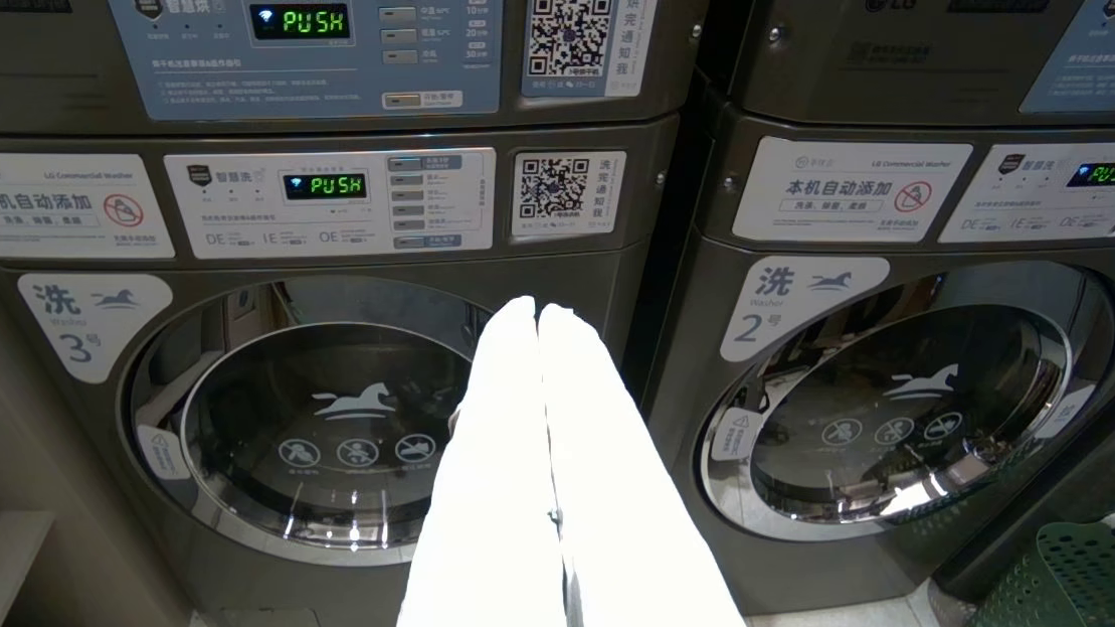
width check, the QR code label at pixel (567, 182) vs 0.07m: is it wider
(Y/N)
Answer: Y
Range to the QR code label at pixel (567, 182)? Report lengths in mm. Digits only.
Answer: 604
